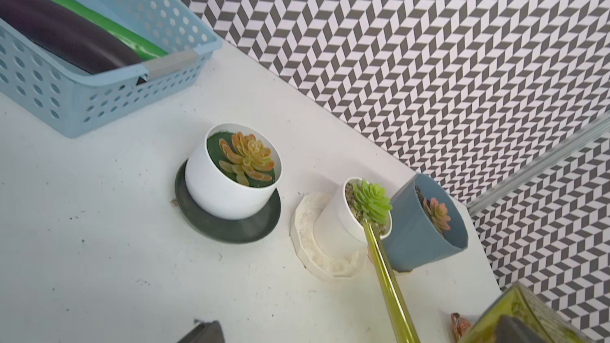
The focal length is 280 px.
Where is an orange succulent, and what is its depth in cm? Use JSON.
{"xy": [250, 161], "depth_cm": 31.6}
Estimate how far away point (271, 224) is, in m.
0.368
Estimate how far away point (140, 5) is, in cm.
40.3
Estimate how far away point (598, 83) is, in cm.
72.2
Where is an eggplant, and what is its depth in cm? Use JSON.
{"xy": [72, 37], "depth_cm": 30.5}
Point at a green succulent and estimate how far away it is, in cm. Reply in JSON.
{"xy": [370, 202], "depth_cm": 38.5}
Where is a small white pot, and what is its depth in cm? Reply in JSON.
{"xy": [340, 238], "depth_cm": 37.9}
